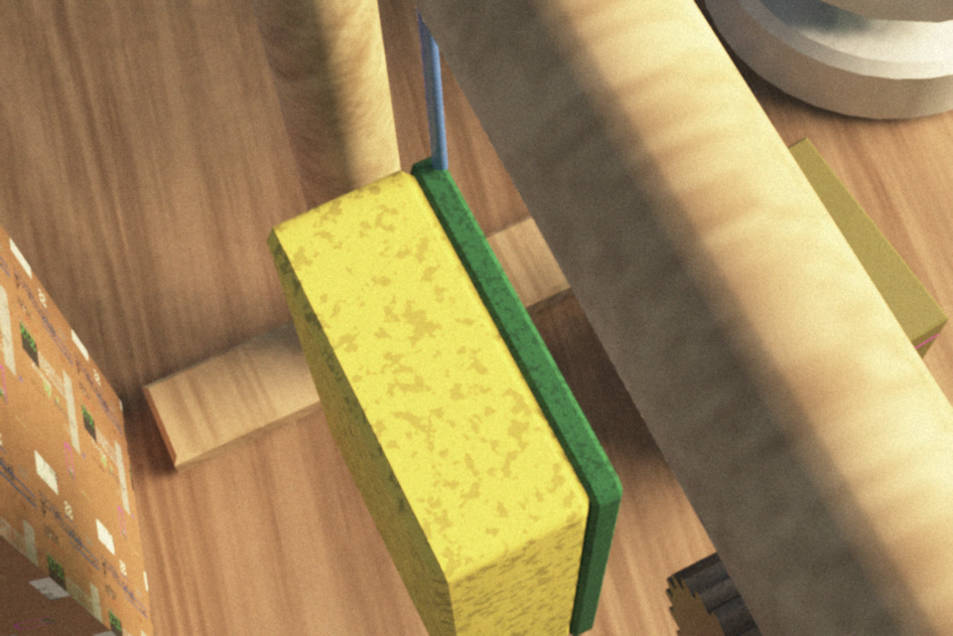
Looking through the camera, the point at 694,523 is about 509 mm away.
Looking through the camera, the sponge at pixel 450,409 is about 271 mm away.
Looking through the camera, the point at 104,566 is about 443 mm away.
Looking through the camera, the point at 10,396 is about 376 mm away.
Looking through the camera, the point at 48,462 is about 401 mm away.
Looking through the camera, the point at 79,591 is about 406 mm away.
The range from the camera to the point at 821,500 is 144 mm.
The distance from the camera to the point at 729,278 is 151 mm.
